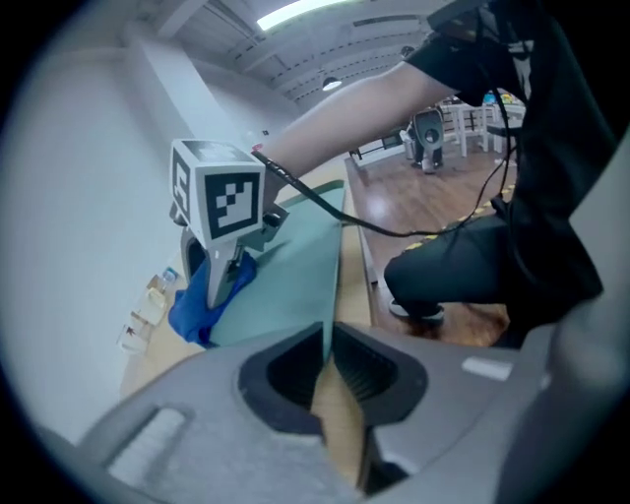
Question: Does the spot at pixel x=282, y=118 appear closer to the camera than the cloth at x=201, y=306 in this picture?
Answer: No.

Question: Between the spot at pixel x=272, y=182 and the spot at pixel x=448, y=188, which is at greater depth?
Answer: The spot at pixel x=448, y=188.

Question: Would you say the spot at pixel x=362, y=279 lies more than 30 centimetres from where the camera is?
Answer: No.

Question: Depth reading at the spot at pixel x=271, y=273?
Answer: 18.9 centimetres.

Question: Which one is more distant from the lens: the spot at pixel x=243, y=139 or the spot at pixel x=337, y=277?
Answer: The spot at pixel x=243, y=139.

